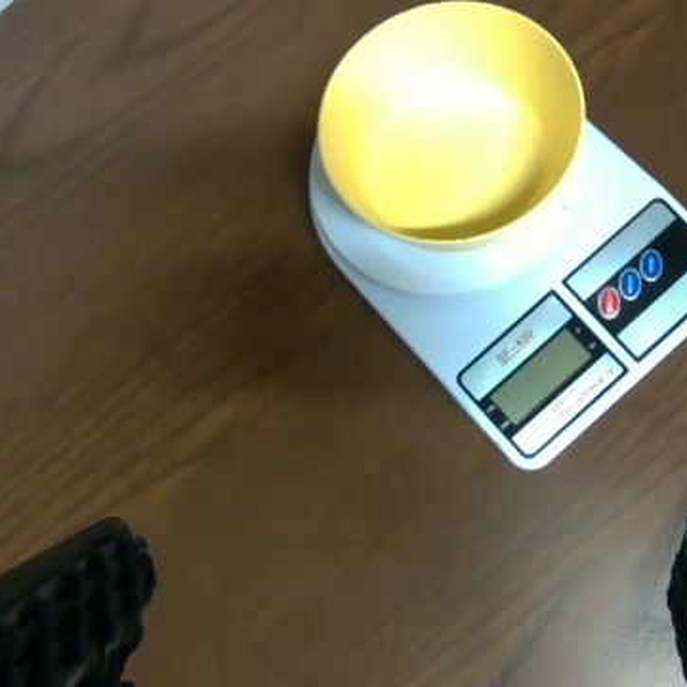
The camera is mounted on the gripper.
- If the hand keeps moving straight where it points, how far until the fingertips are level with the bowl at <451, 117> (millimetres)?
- That'd be 266 millimetres.
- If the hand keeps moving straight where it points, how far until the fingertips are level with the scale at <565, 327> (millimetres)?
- That'd be 214 millimetres.
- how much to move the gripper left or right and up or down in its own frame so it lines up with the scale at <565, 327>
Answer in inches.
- Go 3 inches to the right and 2 inches down.
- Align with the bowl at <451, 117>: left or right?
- Should be right.
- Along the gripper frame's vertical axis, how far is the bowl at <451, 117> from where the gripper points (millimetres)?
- For the arm to point straight at the bowl at <451, 117>, its up/down shift in the end effector's frame is 37 millimetres up.
